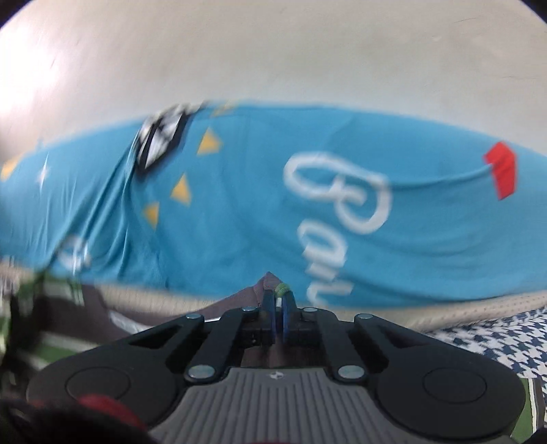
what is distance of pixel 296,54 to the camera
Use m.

0.231 m.

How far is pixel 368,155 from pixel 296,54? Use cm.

15.6 cm.

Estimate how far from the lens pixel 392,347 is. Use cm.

6.5 cm.

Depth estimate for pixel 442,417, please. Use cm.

3.5 cm.

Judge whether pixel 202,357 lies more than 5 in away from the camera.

No.

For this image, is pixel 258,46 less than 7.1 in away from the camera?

No.

